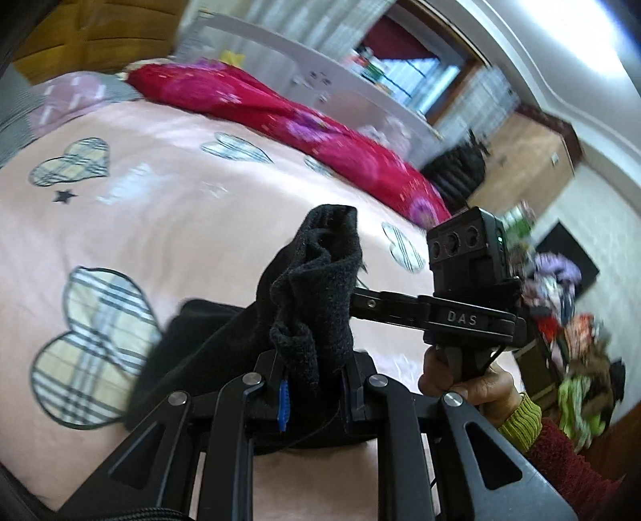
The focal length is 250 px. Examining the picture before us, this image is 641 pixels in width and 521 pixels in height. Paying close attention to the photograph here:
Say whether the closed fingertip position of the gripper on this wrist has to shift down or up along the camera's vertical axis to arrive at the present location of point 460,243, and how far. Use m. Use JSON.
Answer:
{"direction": "up", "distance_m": 0.060}

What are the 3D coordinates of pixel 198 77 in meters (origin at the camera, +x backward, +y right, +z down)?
(-0.645, -0.447, -0.733)

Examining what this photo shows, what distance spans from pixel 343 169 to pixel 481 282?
817 millimetres

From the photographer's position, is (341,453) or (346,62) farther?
(346,62)

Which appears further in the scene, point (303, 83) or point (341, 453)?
point (303, 83)

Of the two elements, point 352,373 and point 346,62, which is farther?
point 346,62

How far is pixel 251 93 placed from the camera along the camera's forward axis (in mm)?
771

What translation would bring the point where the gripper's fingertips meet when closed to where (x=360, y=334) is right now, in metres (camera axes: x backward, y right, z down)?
(-0.297, 0.080, 0.078)

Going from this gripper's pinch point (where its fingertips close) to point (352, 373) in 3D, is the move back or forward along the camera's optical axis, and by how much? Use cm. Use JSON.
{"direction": "back", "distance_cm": 4.5}

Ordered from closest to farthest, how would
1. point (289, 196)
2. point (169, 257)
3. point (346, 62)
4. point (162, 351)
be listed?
point (162, 351) → point (169, 257) → point (289, 196) → point (346, 62)

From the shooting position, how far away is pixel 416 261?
2.594 feet

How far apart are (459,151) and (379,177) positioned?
69.55 inches

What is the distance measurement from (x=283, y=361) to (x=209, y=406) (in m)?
0.033

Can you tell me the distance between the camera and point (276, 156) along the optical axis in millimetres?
740

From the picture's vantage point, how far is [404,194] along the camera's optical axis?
97.2 centimetres

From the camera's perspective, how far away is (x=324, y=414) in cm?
9.9

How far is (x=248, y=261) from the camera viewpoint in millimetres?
406

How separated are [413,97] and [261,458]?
145.01 inches

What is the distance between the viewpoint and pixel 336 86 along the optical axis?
4.321ft

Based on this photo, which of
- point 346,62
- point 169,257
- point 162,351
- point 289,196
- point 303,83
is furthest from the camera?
point 346,62

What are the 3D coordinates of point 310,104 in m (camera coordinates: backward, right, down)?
(-1.433, -0.035, -1.150)

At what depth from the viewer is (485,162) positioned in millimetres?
1974

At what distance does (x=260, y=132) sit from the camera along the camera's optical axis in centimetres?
80.3

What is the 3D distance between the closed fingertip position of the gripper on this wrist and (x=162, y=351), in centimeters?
20.9

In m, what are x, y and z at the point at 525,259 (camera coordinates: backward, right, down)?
(-1.553, 1.788, -0.095)

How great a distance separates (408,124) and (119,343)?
1940 mm

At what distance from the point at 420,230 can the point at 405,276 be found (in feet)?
1.538
